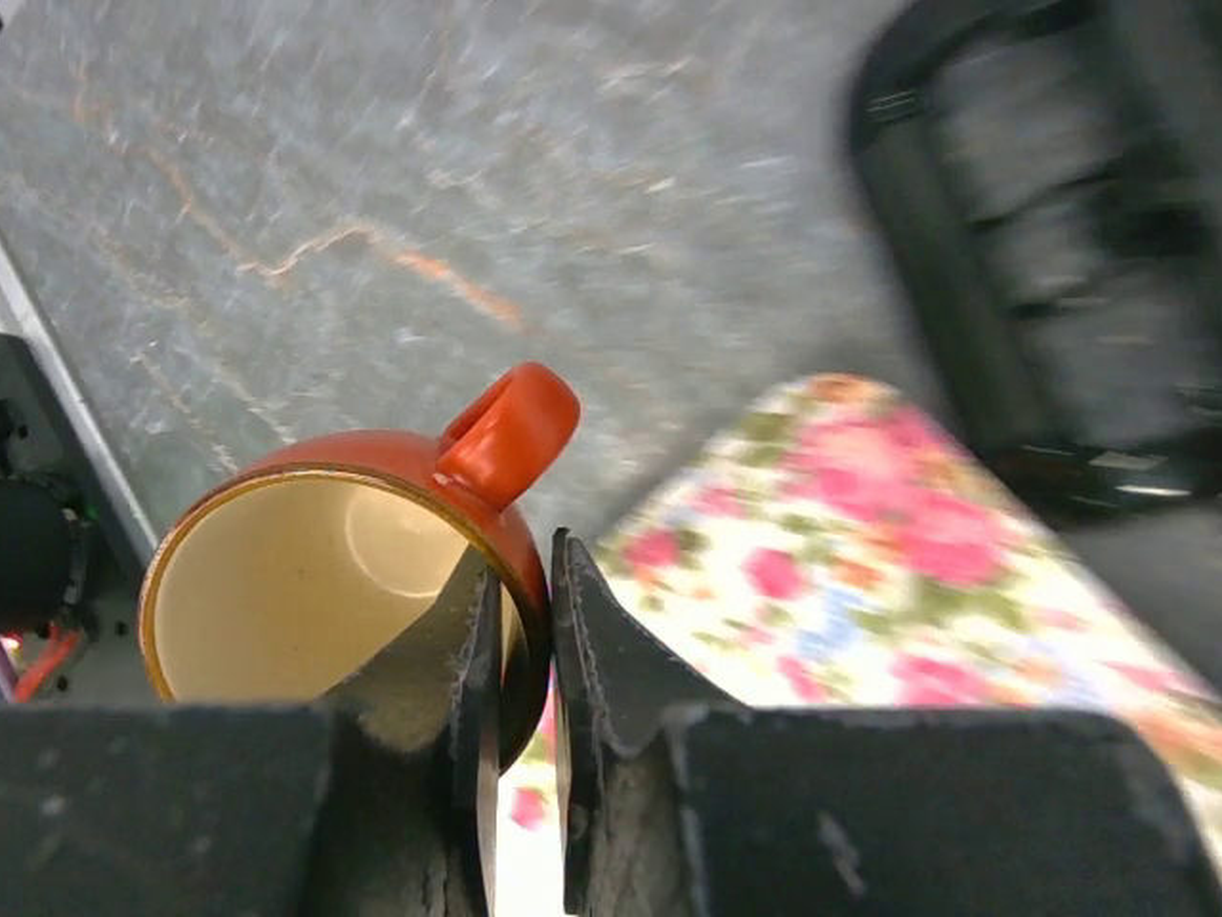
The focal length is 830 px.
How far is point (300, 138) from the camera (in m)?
0.31
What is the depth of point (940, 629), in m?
0.22
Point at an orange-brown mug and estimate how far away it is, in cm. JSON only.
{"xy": [302, 564], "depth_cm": 14.8}
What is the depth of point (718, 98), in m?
0.25
